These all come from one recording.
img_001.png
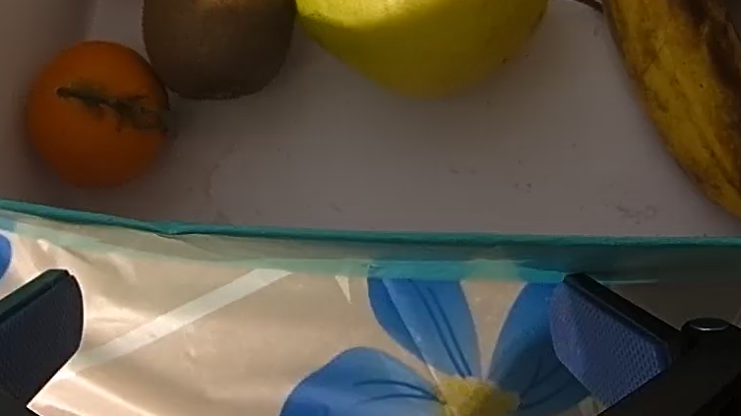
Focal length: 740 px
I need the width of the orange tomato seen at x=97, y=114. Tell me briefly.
About 4.0cm, judging by the image.
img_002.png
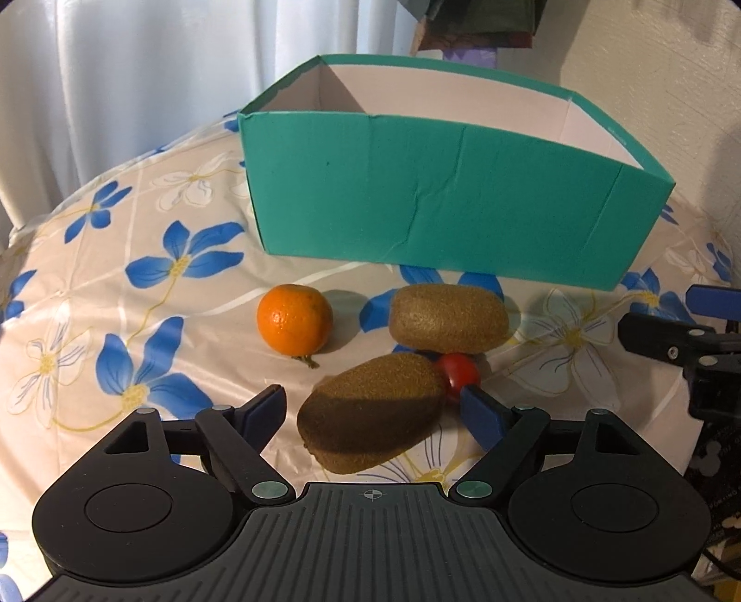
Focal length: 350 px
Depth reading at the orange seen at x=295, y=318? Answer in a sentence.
The orange seen at x=295, y=318 sits about 17.2cm away.
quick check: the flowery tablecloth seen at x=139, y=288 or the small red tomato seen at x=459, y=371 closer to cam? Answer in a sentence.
I'd say the small red tomato.
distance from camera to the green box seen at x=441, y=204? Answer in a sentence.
It's 19.8cm away.
